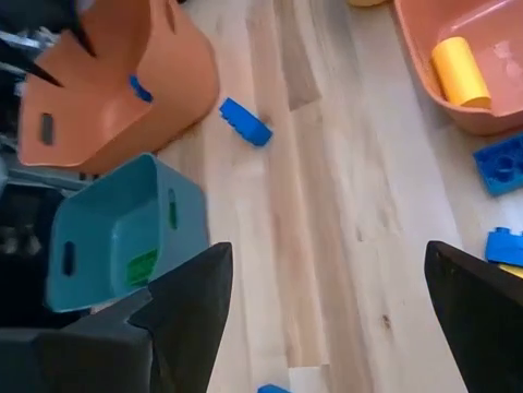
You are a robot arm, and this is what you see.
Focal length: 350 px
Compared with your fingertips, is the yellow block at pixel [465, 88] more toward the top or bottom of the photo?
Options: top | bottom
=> top
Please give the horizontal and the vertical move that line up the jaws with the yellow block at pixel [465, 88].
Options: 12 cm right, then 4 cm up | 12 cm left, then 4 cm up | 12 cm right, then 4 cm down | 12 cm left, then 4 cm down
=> 12 cm right, then 4 cm up
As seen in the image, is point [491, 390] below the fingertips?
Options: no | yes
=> yes
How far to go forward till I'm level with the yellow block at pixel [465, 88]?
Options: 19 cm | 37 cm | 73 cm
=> 19 cm
